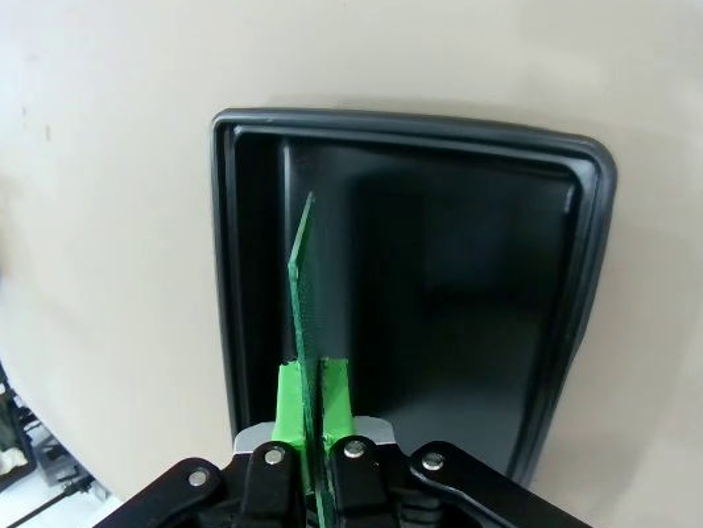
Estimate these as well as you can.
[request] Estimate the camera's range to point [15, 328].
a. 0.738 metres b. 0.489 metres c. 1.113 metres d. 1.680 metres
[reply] b
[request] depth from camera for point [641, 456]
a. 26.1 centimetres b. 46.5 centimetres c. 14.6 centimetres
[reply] c
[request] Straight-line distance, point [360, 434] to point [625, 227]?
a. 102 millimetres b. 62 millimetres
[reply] a
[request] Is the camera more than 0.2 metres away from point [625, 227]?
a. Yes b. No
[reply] b
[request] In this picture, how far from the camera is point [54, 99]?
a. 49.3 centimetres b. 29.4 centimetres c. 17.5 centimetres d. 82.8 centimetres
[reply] b
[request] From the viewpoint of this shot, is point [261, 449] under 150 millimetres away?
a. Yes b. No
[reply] a
